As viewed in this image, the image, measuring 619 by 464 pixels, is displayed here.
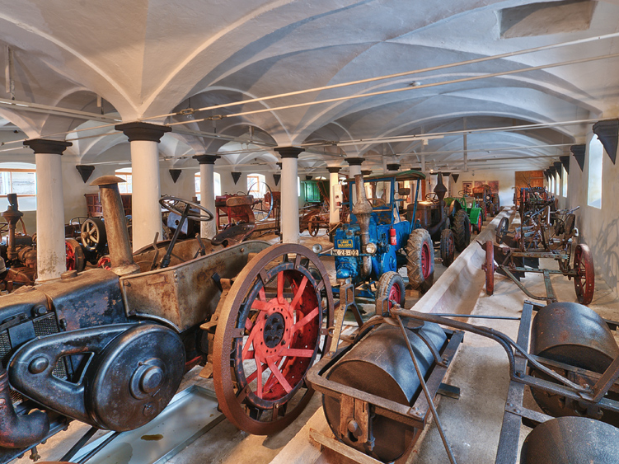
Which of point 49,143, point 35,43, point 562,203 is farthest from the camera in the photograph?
point 562,203

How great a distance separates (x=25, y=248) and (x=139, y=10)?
4.91m

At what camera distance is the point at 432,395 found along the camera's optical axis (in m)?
2.00

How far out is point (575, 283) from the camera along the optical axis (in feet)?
16.0

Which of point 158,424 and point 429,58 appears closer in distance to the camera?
point 158,424

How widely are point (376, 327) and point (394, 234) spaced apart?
346cm

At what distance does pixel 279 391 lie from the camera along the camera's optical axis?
9.87ft

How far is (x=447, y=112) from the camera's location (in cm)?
1195

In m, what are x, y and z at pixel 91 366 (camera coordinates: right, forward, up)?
(-1.17, 2.04, -0.73)

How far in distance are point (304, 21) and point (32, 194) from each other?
15.7 metres

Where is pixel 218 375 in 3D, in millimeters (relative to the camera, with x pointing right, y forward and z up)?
(-554, 2255, -876)

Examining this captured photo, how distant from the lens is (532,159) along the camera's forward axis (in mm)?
23961

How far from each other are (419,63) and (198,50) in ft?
14.8

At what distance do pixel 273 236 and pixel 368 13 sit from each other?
231 inches

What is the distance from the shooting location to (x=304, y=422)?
302cm

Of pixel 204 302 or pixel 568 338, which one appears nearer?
pixel 568 338

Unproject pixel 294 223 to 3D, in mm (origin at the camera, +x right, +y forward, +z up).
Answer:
(-434, 11265, 258)

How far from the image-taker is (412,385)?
6.64 feet

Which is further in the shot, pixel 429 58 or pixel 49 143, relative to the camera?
pixel 49 143

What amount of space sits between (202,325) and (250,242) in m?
0.97

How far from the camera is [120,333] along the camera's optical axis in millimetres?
2172

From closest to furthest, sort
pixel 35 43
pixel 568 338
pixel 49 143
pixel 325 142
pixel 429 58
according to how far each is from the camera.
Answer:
pixel 568 338
pixel 35 43
pixel 429 58
pixel 49 143
pixel 325 142

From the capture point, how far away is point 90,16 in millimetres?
5364
